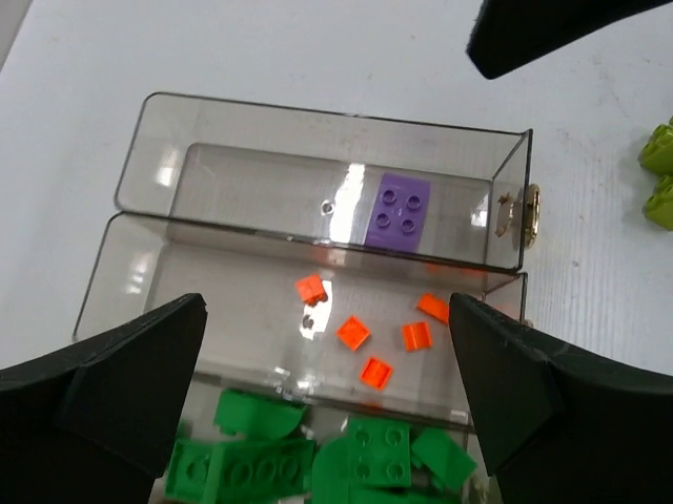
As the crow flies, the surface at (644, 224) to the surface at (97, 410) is 12.4 inches.
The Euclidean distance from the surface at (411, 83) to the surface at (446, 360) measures 7.8 inches.
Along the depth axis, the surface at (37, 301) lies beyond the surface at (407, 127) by 1.7 inches.
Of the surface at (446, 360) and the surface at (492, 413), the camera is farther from the surface at (446, 360).
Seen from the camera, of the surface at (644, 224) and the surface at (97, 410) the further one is the surface at (644, 224).
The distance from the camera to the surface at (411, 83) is 11.9 inches.
